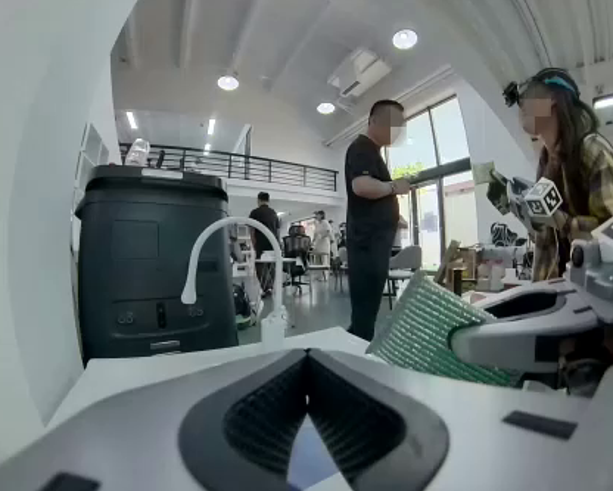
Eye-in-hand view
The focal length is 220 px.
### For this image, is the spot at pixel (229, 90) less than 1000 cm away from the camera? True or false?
True

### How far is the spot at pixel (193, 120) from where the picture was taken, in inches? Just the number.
186.2

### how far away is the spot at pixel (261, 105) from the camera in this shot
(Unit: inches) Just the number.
216.9

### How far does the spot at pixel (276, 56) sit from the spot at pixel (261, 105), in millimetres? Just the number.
1448

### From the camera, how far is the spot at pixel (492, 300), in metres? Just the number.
0.161

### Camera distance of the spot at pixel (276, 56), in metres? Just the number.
4.297

